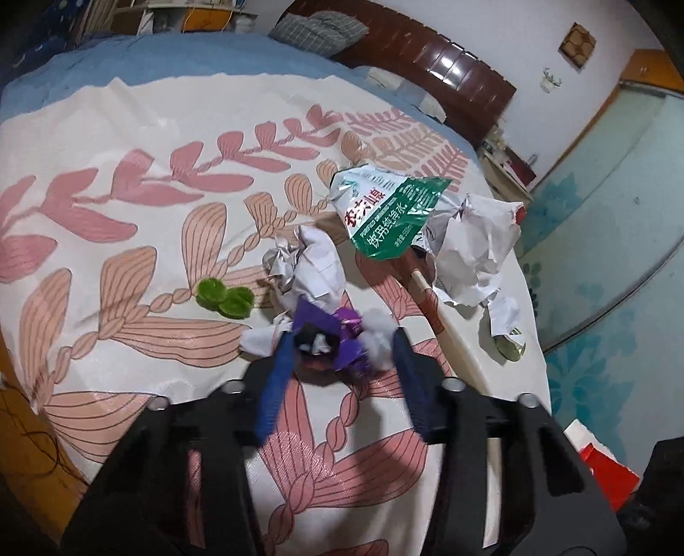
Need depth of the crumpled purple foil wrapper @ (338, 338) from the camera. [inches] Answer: ~5in.
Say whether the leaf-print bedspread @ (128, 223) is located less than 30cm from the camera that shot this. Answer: Yes.
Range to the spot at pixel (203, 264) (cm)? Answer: ~16cm.
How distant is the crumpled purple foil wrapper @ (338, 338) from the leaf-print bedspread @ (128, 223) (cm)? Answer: ~17cm.
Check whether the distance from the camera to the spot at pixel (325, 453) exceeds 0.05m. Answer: Yes.
